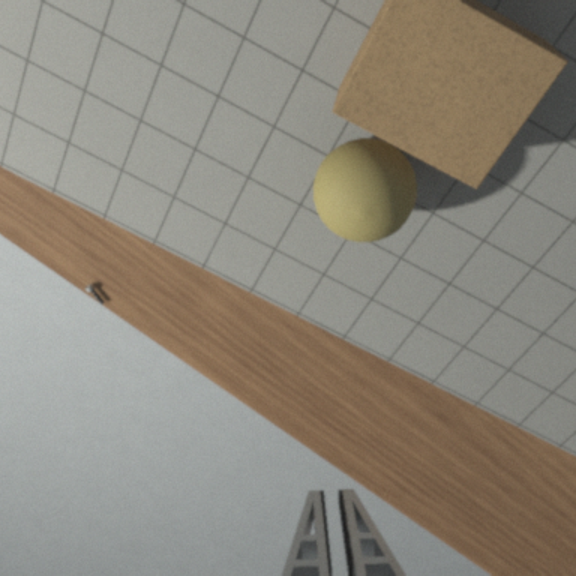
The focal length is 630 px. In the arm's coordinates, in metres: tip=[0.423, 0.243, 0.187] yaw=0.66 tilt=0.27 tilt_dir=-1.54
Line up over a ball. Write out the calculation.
Ball: pixel (365, 189)
Spot straight below the gripper: (363, 191)
Offset right in the picture ≈ 0.001 m
Offset up in the picture ≈ 0.000 m
Picture right, in the arm's axes = (cos(yaw), sin(yaw)) = (cos(0.66), sin(0.66)) = (0.790, 0.613)
Picture up, in the arm's axes = (-sin(yaw), cos(yaw)) = (-0.613, 0.790)
Move = offset right * picture right + offset up * picture up = 0.001 * (0.790, 0.613) + 0.000 * (-0.613, 0.790) = (0.001, 0.001) m
Goal = tip + move = (0.423, 0.243) + (0.001, 0.001) = (0.424, 0.244) m
Distance to move = sqrt(0.001^2 + 0.001^2) = 0.001 m
Lined up already (within 0.02 m)? 0.001 < 0.02, so yes
